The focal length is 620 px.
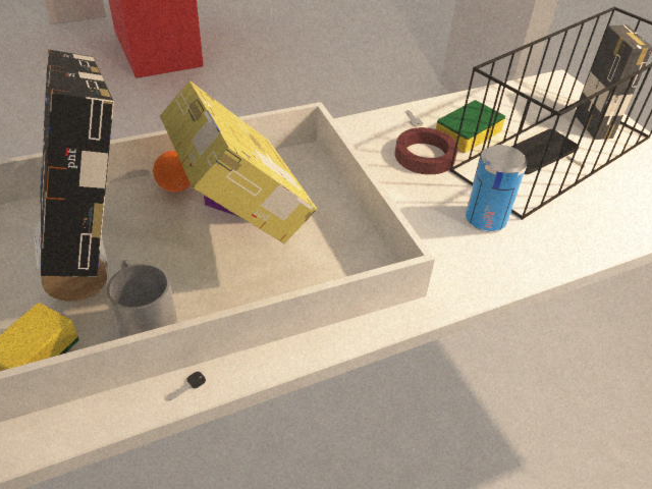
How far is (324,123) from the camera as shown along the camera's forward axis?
3.425ft

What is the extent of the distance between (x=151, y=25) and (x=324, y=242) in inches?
85.74

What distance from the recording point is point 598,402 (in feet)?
5.634

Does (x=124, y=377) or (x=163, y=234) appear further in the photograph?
(x=163, y=234)

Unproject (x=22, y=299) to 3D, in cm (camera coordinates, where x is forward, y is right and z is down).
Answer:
(81.8, -40.3, 7.2)

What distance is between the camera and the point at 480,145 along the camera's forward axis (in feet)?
3.680

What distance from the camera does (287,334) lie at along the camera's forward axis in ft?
2.596

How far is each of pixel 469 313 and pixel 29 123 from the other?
2.312m

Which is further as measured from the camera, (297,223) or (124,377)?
(297,223)

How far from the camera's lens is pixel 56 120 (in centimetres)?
58.7

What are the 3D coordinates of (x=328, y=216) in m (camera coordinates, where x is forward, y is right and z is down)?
(0.961, 0.004, -0.044)

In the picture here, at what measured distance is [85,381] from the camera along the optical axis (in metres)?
0.702

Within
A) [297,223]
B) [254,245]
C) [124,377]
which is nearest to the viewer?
[124,377]

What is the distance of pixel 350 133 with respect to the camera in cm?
113.0

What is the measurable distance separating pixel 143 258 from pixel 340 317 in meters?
0.299

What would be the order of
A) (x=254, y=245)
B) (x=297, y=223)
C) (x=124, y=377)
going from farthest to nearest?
(x=254, y=245)
(x=297, y=223)
(x=124, y=377)

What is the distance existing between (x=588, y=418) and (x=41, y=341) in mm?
1465

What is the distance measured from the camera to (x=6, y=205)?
948mm

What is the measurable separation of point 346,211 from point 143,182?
1.098 feet

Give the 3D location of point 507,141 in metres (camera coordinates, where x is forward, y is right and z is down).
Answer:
(1.135, 0.334, -0.190)

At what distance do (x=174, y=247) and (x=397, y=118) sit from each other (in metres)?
0.511

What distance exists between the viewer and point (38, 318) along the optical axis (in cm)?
74.6
